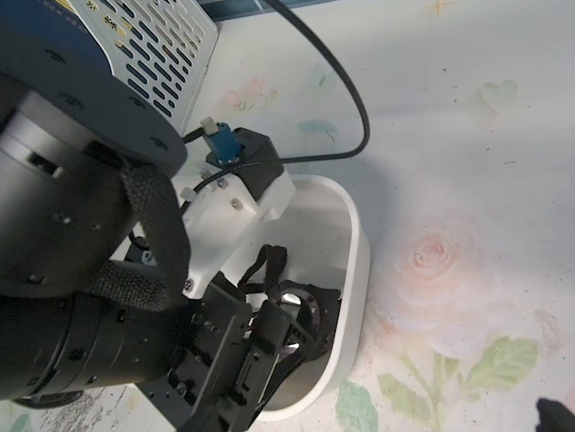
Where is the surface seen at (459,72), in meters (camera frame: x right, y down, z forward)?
(0.174, -0.136, 0.336)

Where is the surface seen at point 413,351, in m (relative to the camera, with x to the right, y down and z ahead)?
(0.099, 0.099, 0.268)

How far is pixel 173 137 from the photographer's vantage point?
0.152 metres

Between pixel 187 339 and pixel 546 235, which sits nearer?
pixel 187 339

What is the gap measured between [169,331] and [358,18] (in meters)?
0.389

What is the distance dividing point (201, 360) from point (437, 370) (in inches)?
6.64

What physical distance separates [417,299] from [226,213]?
0.170 m

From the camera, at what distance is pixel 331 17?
1.487 feet

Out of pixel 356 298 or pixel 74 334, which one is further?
pixel 356 298

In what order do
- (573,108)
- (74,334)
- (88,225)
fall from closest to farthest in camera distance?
1. (88,225)
2. (74,334)
3. (573,108)

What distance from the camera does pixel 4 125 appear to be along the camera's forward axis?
0.383 feet

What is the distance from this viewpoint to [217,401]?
199mm

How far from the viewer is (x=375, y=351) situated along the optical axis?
0.284 meters

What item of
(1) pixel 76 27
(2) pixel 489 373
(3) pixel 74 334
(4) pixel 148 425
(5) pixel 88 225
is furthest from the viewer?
(1) pixel 76 27

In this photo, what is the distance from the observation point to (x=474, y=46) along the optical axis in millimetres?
339

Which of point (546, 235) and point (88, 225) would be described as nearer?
point (88, 225)

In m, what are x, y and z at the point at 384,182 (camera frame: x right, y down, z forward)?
(0.094, -0.030, 0.335)

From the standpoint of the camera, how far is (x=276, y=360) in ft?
0.653

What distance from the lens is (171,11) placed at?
1.611 ft

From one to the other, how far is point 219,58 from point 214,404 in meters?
0.448

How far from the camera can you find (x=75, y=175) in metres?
0.125

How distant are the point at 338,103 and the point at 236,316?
0.275 metres

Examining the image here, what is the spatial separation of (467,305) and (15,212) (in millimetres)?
263
